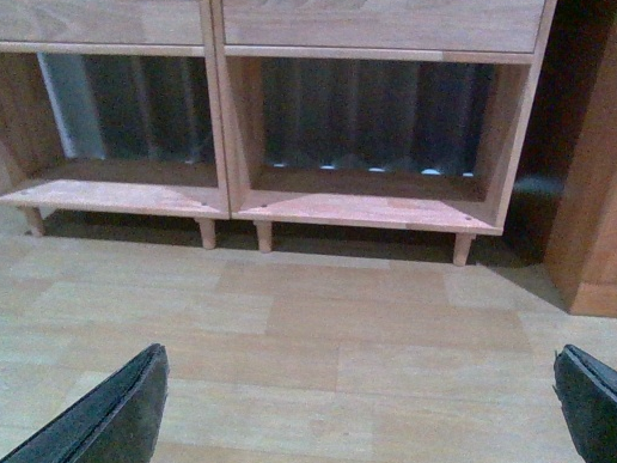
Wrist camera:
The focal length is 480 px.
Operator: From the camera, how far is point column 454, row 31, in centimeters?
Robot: About 83.2 centimeters
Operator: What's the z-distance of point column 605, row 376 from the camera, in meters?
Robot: About 0.084 meters
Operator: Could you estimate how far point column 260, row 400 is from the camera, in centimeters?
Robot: About 76.8 centimeters
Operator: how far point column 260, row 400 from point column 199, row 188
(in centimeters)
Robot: About 61.5 centimeters
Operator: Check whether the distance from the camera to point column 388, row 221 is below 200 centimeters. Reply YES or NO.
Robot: YES
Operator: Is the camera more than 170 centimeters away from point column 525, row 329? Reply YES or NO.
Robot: NO
